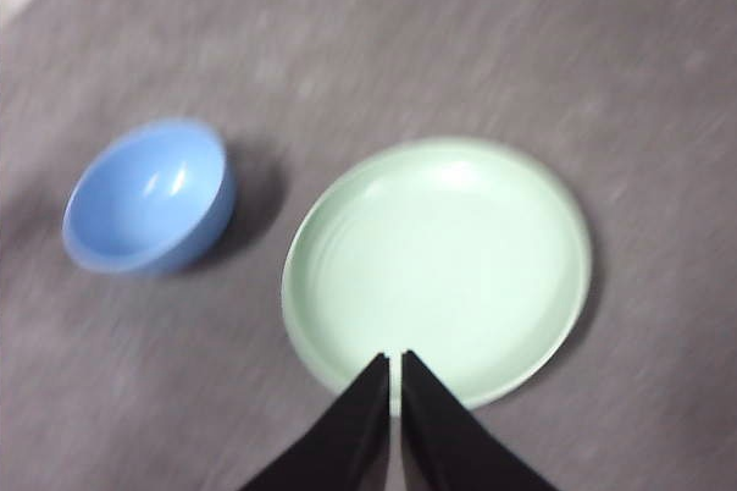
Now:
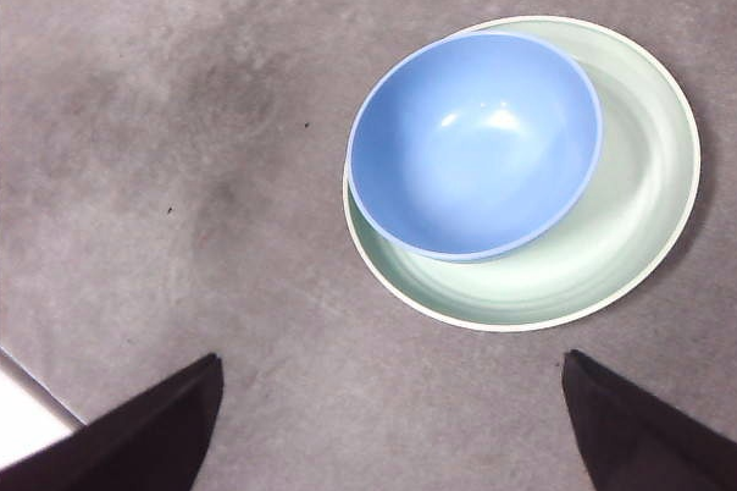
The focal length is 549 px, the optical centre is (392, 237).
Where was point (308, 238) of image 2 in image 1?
[252, 344]
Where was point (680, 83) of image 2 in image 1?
[567, 188]
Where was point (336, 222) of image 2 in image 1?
[278, 327]
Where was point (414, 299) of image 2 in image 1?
hidden
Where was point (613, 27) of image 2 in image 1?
[509, 146]
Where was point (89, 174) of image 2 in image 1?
[35, 298]
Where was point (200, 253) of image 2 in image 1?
[145, 367]
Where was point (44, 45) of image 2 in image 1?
out of view
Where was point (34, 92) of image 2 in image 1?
out of view
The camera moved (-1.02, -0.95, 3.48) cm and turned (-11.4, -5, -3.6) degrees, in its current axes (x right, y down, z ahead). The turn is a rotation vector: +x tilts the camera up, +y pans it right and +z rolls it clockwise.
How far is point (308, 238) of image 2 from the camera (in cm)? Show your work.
In image 1: (252, 344)
Lens distortion: small
Corrected for the turn = (252, 344) rotated by (11.4, 5, 3.6) degrees = (301, 225)
Disparity in y = 225 - 238 = -13 px
Pixels from centre = 225 - 237 = -12 px
Depth = (focal length × move down - pixels from centre × move ahead) / disparity = (549 × (-0.95) - (-12) × 3.48) / (-13) = (-521.55 - (-41.76)) / (-13) = -479.79 / (-13) = 36.9 cm
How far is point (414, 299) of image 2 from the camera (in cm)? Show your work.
In image 1: hidden, so can't triangulate
Depth by eye ≈ 31.4 cm
